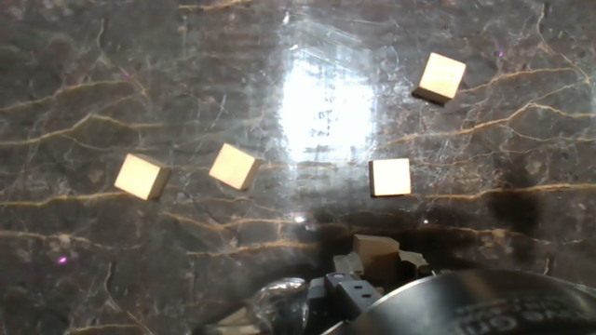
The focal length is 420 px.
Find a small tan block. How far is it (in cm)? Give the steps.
Pixel: (443, 70)
Edge pixels: (423, 72), (457, 86)
Size in pixels = √((457 - 423)² + (86 - 72)²) = 37 px
Physical size ≈ 1.9 cm
Distance from the camera = focal length · physical size / size in pixels = 420 · 1.9 / 37 = 21.6 cm
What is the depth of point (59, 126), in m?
0.254
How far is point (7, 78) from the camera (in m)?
0.255
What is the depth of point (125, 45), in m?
0.252
